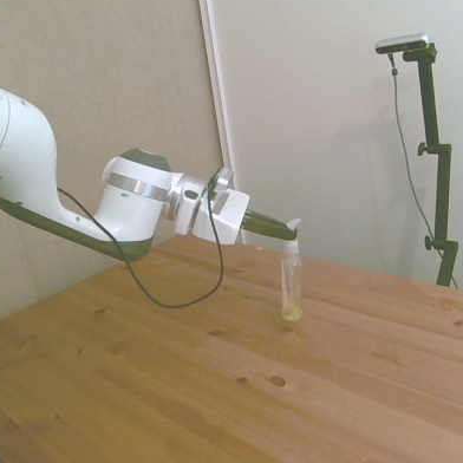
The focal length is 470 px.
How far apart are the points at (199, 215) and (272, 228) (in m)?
0.144
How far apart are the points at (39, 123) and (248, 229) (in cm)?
39.4
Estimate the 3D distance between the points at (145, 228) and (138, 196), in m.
0.052
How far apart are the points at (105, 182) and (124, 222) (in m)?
0.129
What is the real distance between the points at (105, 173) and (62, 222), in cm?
18.9
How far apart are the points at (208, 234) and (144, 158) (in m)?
0.156
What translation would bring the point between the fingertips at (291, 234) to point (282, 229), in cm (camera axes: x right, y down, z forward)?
-1.6, -1.0, -1.2
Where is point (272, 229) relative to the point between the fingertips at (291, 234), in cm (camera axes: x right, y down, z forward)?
-3.4, -1.0, -1.4
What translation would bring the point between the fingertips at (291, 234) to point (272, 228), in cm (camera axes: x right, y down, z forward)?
-3.4, -1.2, -1.5
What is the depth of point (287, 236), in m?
0.837
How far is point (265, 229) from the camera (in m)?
0.829
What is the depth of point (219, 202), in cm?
84.1
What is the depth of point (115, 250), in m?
0.700
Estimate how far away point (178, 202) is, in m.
0.802
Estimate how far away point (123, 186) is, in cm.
71.2
